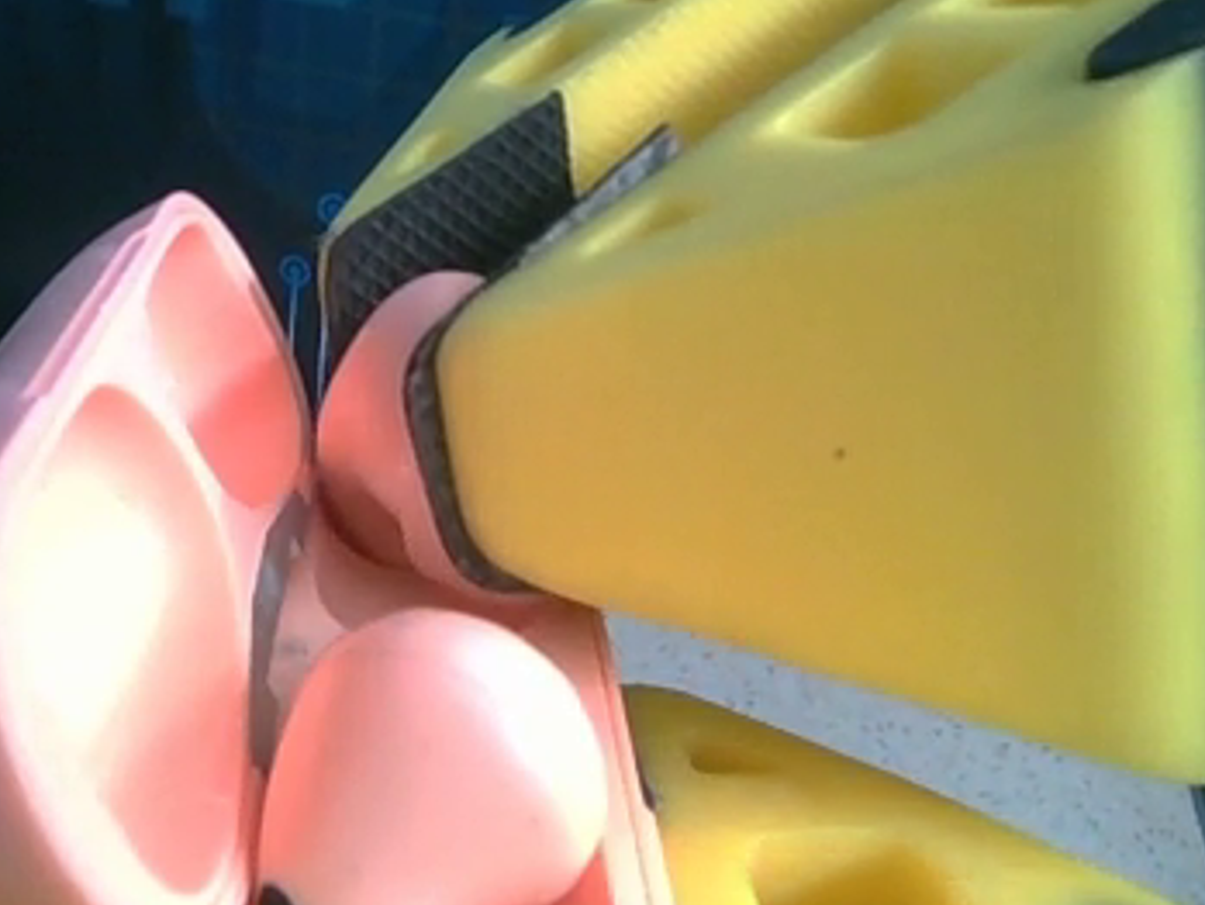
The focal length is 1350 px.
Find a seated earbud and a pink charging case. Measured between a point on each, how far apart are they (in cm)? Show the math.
Seated earbud: at (433, 810), depth ≈ 5.3 cm
Pink charging case: at (25, 637), depth ≈ 5.1 cm
Gap across the image ≈ 1.7 cm
Depth gap = 5.3 - 5.1 = 0.2 cm
Straight-line distance = √(gap across the image² + depth gap²) = √(1.7² + 0.2²) = 1.7 cm
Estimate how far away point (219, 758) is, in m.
0.063
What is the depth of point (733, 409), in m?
0.066
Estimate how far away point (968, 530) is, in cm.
6.2
